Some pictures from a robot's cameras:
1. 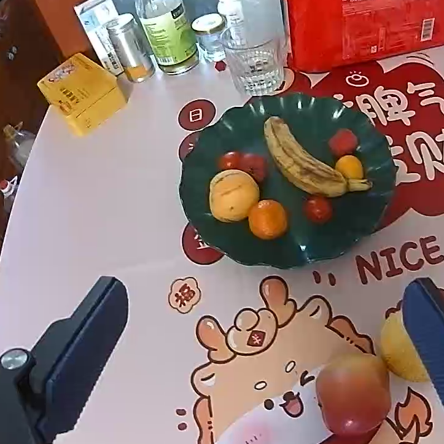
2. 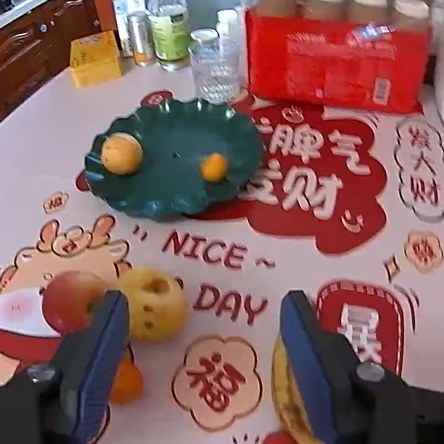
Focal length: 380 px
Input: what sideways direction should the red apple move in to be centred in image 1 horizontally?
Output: Left
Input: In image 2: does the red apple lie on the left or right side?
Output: Left
